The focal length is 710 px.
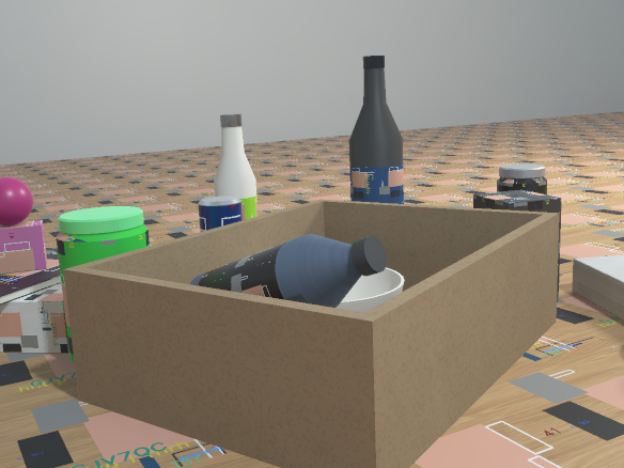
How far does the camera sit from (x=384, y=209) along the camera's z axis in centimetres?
85.9

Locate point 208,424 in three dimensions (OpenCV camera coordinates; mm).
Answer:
(-78, 144, 534)

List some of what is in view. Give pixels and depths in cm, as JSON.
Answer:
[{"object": "box", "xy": [11, 248], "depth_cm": 81.7}, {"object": "ball", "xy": [6, 201], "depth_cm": 79.5}]

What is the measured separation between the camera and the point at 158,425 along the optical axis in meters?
0.568

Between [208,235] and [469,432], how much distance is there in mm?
330

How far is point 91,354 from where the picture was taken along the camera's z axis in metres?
0.601

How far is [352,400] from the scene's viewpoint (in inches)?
17.87

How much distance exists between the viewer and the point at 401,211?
847mm

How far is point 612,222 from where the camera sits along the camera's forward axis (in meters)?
1.294

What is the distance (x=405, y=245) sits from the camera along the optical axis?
852 millimetres

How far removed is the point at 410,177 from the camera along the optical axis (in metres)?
2.038

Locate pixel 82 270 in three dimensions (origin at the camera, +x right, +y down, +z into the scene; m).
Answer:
(-0.193, 0.031, 0.592)
